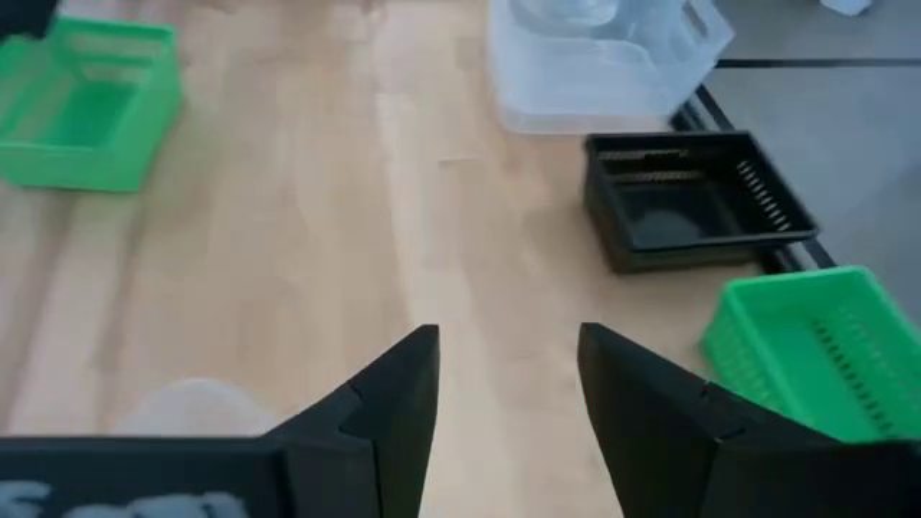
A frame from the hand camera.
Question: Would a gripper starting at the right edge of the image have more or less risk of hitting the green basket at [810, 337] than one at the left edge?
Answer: more

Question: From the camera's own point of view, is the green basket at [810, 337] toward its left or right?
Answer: right

